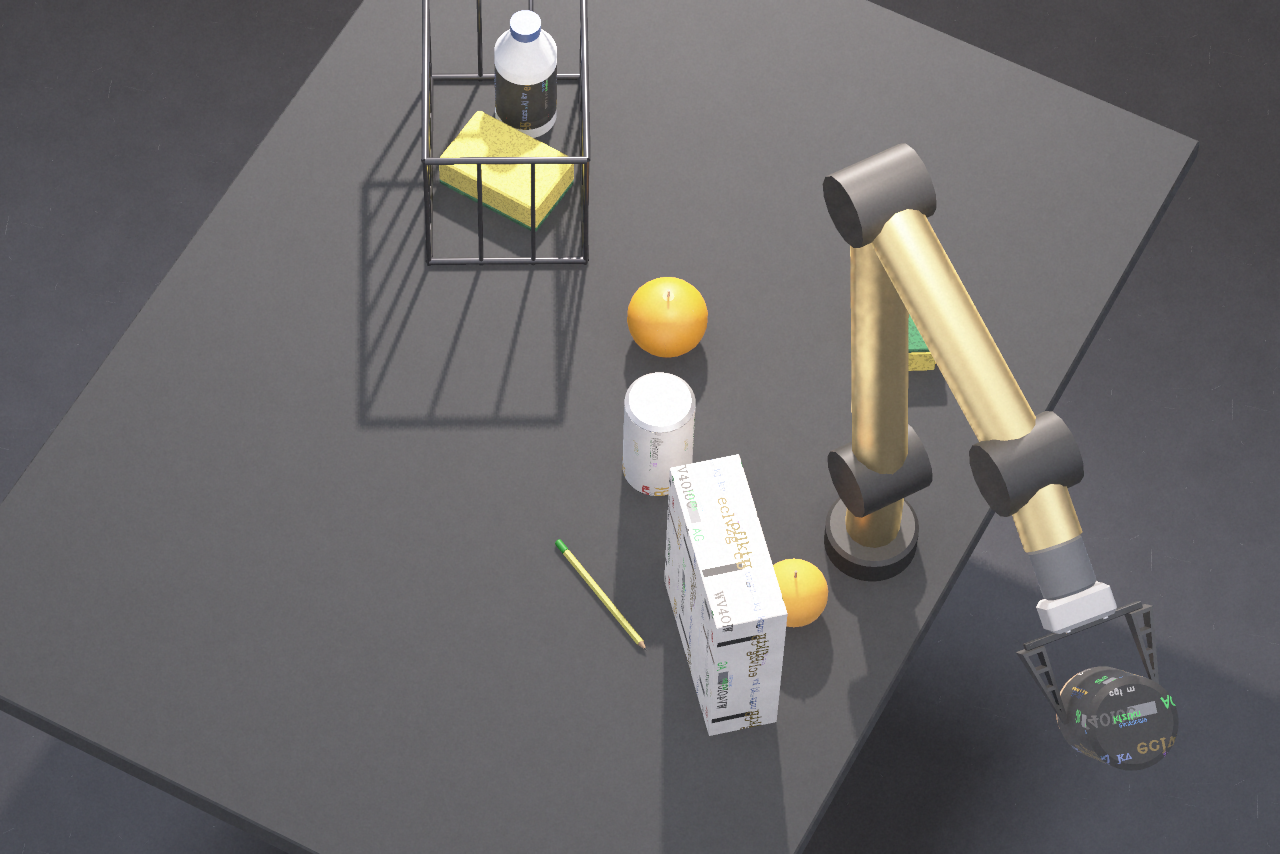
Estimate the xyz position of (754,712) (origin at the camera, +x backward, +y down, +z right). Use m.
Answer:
(-3.762, 0.260, 0.104)

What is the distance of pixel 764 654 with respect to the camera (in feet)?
12.047

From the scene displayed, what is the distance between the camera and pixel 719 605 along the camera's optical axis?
11.881 feet

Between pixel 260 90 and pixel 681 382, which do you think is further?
pixel 260 90

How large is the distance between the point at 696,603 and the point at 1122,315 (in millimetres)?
1241

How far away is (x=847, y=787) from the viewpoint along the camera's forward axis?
4.457 metres

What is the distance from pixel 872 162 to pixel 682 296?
512mm

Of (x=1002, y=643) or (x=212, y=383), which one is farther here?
(x=1002, y=643)

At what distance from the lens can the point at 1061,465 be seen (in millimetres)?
3456

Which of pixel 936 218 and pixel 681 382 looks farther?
pixel 936 218

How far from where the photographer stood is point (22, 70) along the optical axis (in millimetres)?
4949

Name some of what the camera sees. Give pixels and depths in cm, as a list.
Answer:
- can (657, 431): 381.4 cm
- bottle (526, 76): 404.9 cm

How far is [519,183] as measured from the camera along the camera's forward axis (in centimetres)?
405.7

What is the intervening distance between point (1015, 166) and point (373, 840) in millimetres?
974

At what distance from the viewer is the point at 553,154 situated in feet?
13.376

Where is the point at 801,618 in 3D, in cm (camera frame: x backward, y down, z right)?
(-380.7, 17.6, 14.9)

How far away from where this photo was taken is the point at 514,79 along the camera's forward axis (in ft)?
13.308

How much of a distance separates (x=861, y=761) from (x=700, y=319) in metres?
0.717
